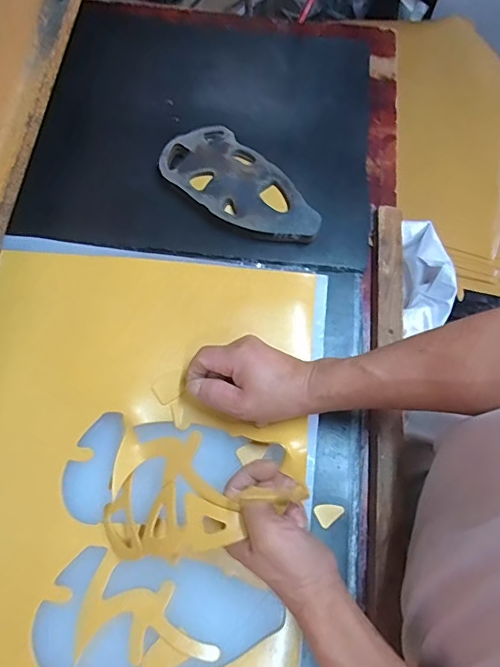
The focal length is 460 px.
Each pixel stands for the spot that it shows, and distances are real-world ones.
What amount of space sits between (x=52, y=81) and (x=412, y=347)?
55.4 cm

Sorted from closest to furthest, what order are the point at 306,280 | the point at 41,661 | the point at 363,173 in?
the point at 41,661 → the point at 306,280 → the point at 363,173

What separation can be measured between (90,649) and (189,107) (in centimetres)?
67.2

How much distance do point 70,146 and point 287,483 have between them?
499 mm

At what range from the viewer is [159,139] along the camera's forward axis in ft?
2.16

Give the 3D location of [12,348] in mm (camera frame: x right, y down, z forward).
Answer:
(-269, 17, 534)

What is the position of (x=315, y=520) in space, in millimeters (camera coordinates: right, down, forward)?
(70, 200, 500)

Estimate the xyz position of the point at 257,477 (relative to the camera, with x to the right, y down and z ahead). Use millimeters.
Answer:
(7, 125, 407)

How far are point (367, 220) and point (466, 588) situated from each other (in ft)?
1.49

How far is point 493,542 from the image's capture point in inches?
11.84

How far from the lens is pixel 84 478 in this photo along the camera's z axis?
0.47 m

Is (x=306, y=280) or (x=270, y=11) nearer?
(x=306, y=280)

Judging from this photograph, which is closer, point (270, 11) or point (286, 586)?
point (286, 586)

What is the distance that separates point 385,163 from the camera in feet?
2.16

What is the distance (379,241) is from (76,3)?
53.8cm

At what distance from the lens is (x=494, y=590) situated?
28.6 cm

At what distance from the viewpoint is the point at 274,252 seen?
1.965 ft

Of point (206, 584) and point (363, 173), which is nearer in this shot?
point (206, 584)

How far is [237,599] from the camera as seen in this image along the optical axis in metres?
0.45

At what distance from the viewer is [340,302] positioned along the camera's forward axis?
582 mm

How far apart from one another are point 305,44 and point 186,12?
0.665ft

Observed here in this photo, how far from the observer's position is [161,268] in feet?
1.83

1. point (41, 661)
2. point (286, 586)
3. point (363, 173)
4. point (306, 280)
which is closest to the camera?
point (286, 586)
